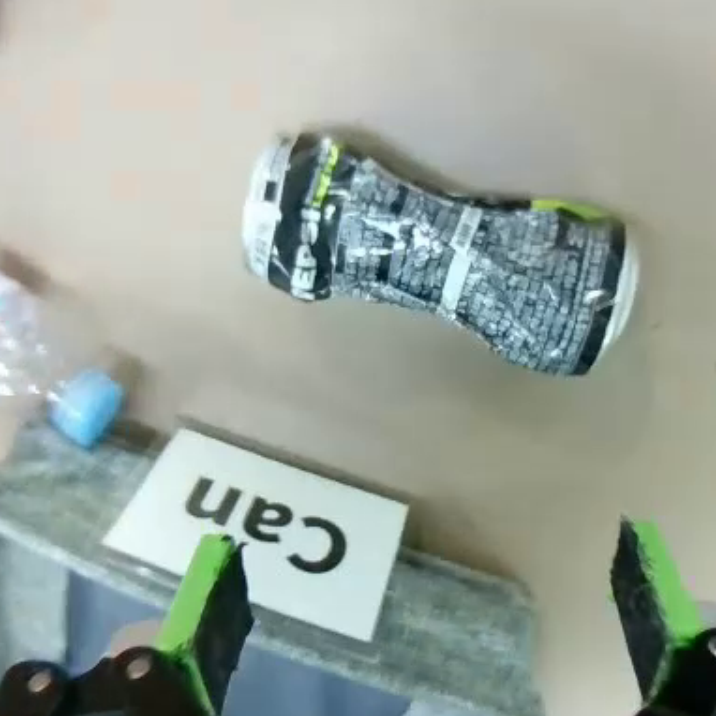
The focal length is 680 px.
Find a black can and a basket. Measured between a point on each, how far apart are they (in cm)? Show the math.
Black can: at (441, 282), depth ≈ 23.0 cm
Basket: at (460, 621), depth ≈ 26.8 cm
Difference in the image plane ≈ 13.4 cm
Depth difference = 26.8 - 23.0 = 3.8 cm
Distance = √(difference in the image plane² + depth difference²) = √(13.4² + 3.8²) = 13.9 cm
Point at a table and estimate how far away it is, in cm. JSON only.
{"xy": [598, 53], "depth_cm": 23.5}
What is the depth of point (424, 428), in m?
0.293
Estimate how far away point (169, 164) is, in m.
0.265
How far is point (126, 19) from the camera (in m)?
0.245
